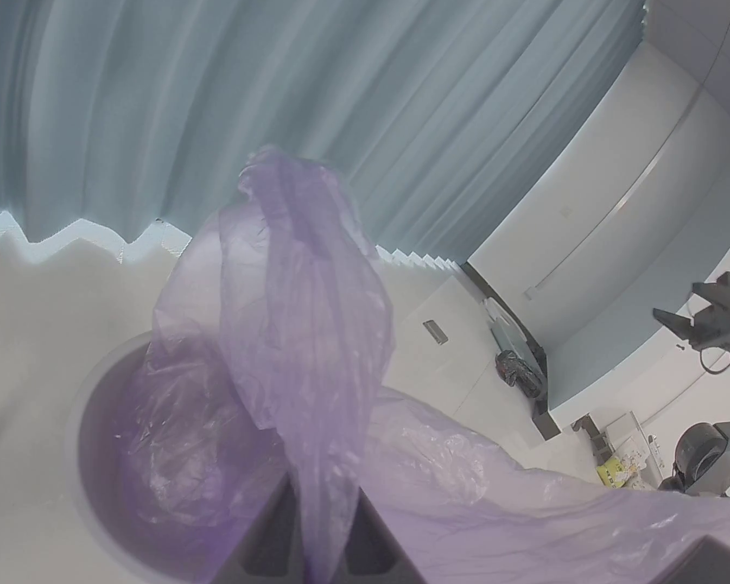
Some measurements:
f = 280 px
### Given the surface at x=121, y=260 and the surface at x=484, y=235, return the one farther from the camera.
surface at x=484, y=235

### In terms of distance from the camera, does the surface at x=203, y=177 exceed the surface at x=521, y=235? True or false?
false

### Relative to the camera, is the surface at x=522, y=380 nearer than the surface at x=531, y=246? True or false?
true

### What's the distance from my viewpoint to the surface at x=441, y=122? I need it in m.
0.91

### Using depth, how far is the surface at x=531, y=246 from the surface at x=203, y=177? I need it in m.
2.29

